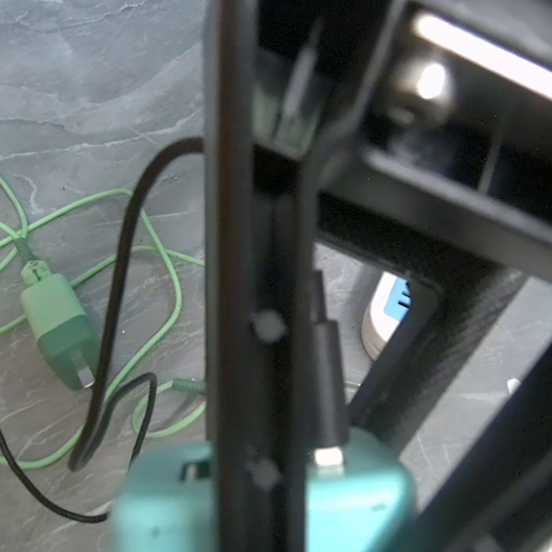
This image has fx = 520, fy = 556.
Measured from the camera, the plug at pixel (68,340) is 0.260 m away.
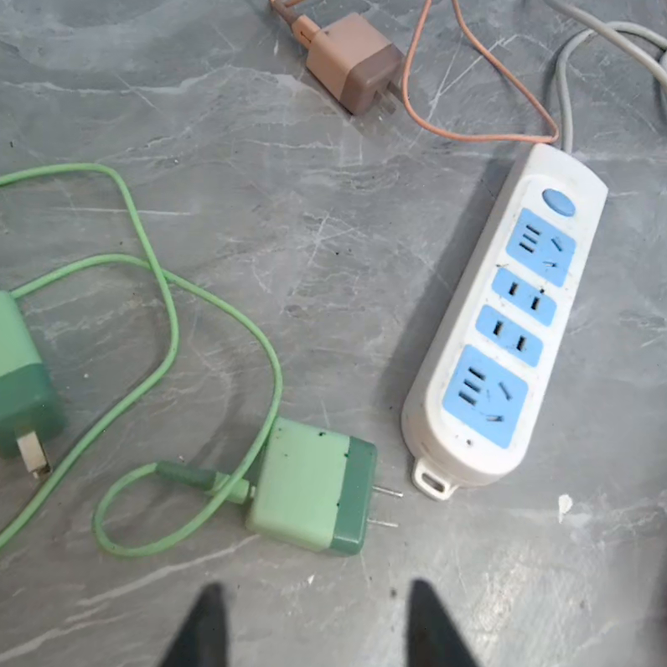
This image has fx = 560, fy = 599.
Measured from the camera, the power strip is 0.248 m away.
